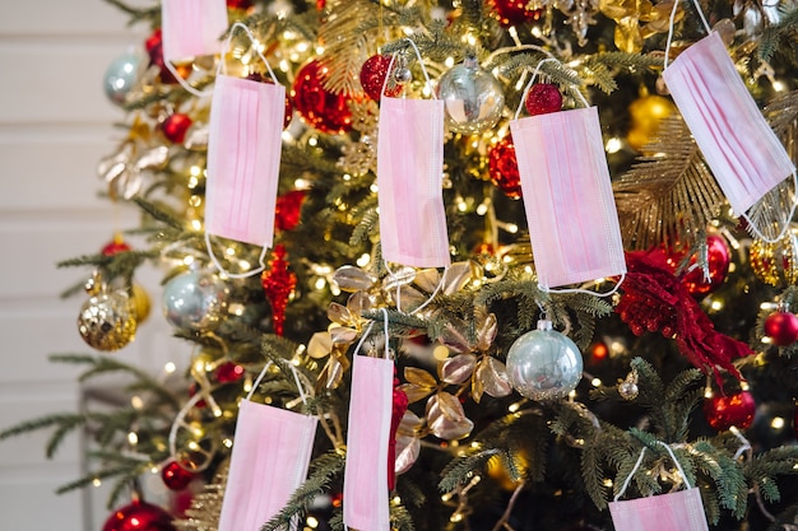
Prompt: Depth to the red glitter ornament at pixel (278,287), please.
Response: approx. 150.1 centimeters

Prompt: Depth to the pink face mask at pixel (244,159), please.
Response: approx. 137.7 centimeters

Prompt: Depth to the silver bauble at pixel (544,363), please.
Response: approx. 126.2 centimeters

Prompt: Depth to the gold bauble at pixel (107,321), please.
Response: approx. 162.7 centimeters

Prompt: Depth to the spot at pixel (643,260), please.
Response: approx. 133.9 centimeters

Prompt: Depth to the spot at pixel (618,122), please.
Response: approx. 157.3 centimeters

